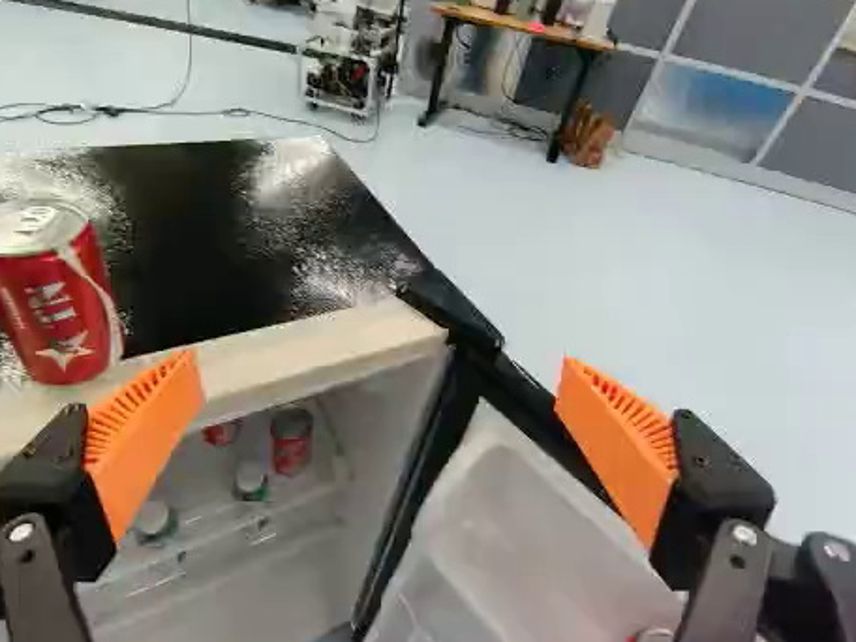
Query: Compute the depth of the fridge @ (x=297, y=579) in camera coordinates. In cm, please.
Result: About 83.0 centimetres from the camera.
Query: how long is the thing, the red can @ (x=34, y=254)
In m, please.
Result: around 0.130 metres
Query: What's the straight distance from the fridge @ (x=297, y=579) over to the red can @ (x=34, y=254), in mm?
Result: Around 809 millimetres.
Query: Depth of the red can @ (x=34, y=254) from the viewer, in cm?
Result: Approximately 27.3 centimetres.
